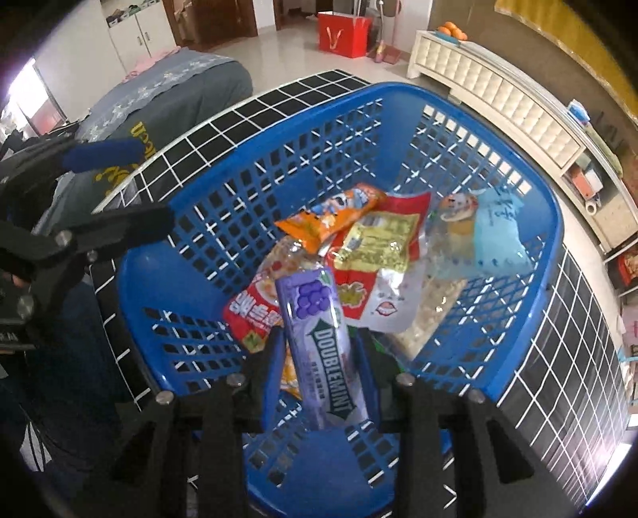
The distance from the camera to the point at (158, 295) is 0.119 metres.
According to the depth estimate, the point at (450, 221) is 0.166 metres from the camera.
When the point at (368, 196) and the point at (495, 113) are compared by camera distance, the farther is the point at (495, 113).
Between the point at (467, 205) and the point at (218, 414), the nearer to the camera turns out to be the point at (218, 414).
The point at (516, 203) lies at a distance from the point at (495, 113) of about 1.404 metres.
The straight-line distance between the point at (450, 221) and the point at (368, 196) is 0.075 metres.
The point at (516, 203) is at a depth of 0.145 metres.
